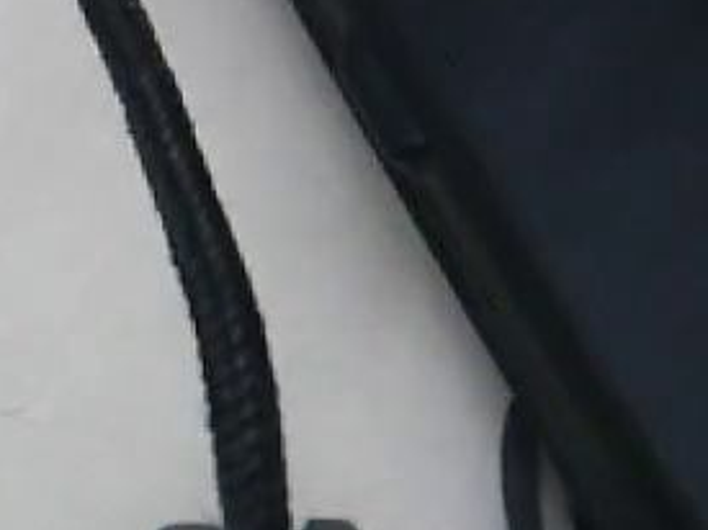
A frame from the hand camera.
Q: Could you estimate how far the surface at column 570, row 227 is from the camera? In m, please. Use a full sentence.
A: The depth at the surface at column 570, row 227 is 0.20 metres.
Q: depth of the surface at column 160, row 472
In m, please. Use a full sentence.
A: The estimated depth of the surface at column 160, row 472 from the camera is 0.25 metres.
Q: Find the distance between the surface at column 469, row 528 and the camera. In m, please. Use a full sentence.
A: From the viewpoint of this photo, the surface at column 469, row 528 is 0.24 metres away.
